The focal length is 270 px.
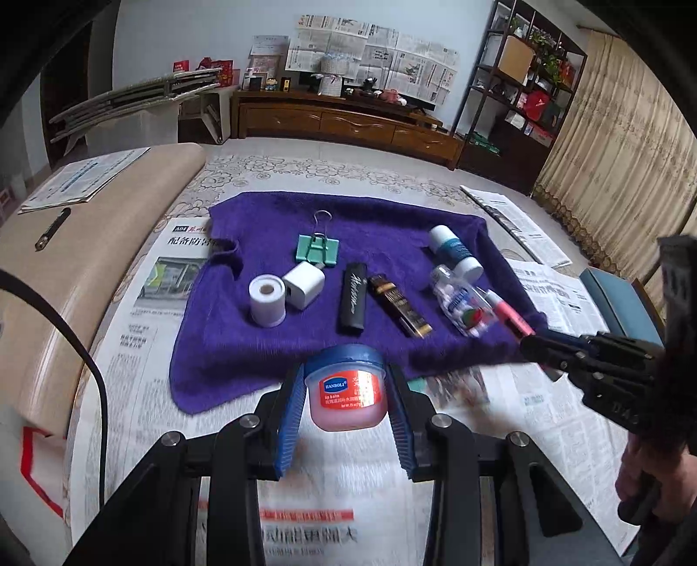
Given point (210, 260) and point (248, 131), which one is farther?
point (248, 131)

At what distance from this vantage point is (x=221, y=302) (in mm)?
189

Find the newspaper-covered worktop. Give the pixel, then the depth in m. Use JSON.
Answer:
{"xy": [144, 392], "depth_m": 0.156}

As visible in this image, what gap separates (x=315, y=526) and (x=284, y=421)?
0.385ft

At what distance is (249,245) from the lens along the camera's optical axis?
10.43 inches

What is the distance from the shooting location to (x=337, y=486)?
14.9 cm

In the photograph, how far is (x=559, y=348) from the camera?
0.135 metres

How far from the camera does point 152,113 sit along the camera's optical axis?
2.420 feet

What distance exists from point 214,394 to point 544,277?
1.593ft

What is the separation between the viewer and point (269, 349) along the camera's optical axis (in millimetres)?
167

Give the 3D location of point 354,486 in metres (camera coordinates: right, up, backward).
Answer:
(0.007, -0.123, -0.150)

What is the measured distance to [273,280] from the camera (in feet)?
0.687

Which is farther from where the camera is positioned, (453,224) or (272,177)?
(272,177)

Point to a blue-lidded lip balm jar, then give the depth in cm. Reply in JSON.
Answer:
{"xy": [346, 392], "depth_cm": 10.4}

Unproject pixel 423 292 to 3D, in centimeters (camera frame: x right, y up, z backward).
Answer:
(8.4, 1.1, -27.3)

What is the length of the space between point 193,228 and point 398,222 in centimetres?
26.3

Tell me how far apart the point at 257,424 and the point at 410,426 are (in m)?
0.047

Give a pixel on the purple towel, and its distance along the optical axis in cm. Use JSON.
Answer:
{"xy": [270, 348], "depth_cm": 16.7}

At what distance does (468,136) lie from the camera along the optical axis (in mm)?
1801

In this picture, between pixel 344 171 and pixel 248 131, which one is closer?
pixel 344 171
